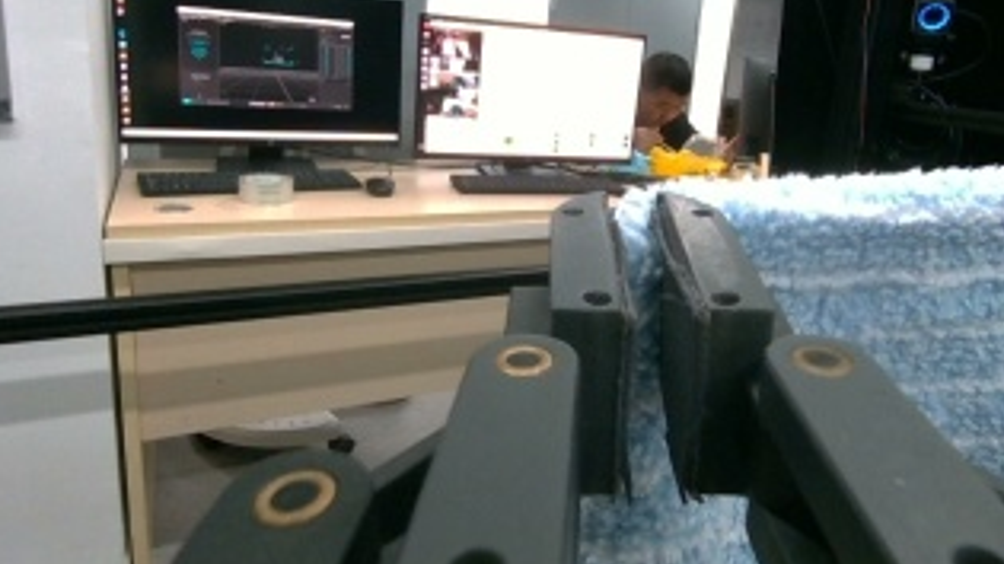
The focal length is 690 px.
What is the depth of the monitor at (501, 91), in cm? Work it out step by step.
True size ≈ 58.8 cm
Endpoints: (418, 85), (634, 101)
Size in pixels = √((634 − 418)² + (101 − 85)²) = 217 px
Depth = focal length × true size / size in pixels = 690 × 58.8 / 217 = 187.0 cm
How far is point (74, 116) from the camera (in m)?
1.06
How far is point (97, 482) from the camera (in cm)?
120.3
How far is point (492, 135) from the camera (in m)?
1.80
